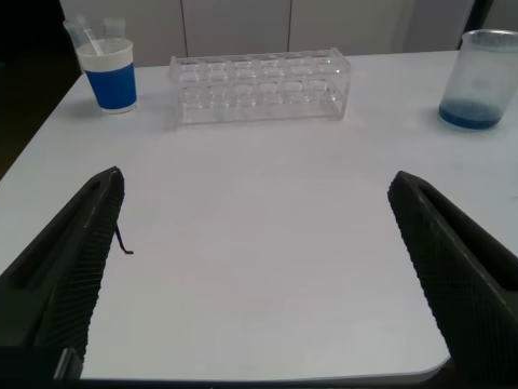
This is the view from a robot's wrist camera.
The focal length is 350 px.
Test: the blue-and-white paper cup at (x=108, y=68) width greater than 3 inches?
No

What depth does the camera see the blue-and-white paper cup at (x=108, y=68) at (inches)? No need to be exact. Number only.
19

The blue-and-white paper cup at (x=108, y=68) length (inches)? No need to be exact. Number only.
4

